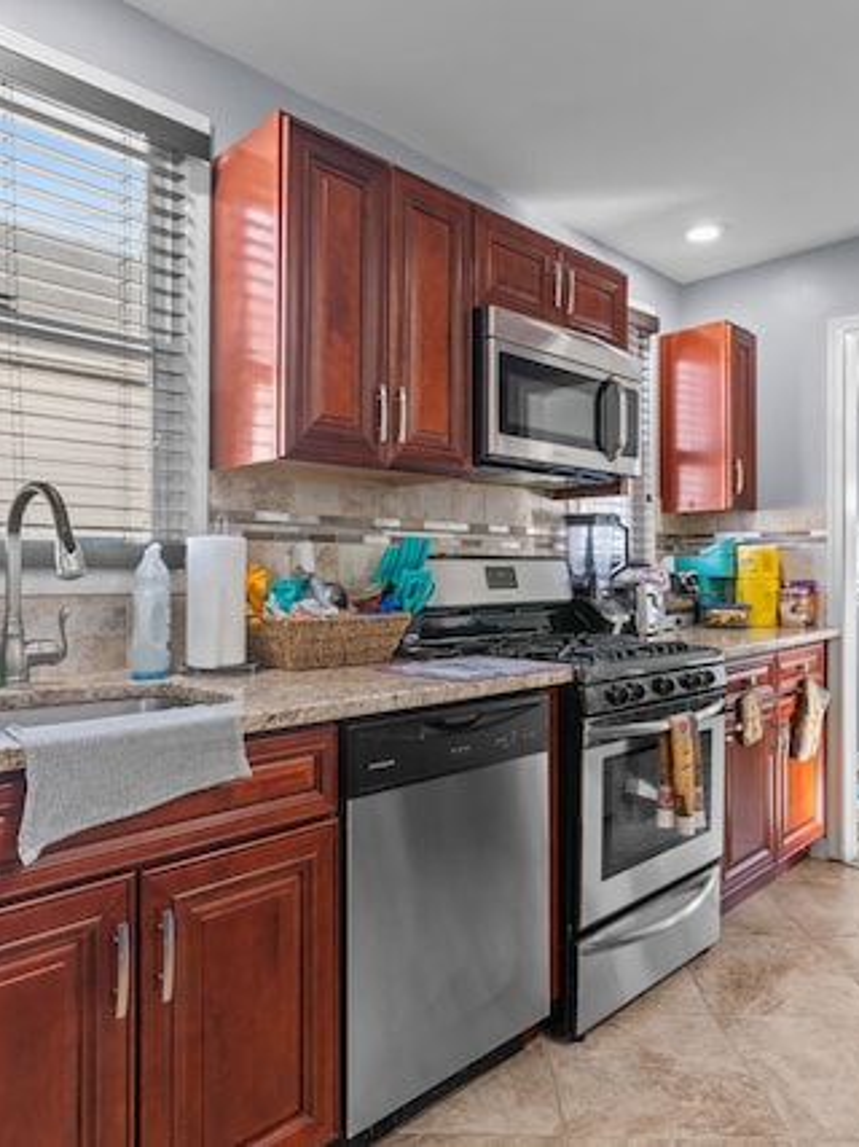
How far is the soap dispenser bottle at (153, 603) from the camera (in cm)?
192.2
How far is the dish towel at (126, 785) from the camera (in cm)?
129.4
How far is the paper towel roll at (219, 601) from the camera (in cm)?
197.8
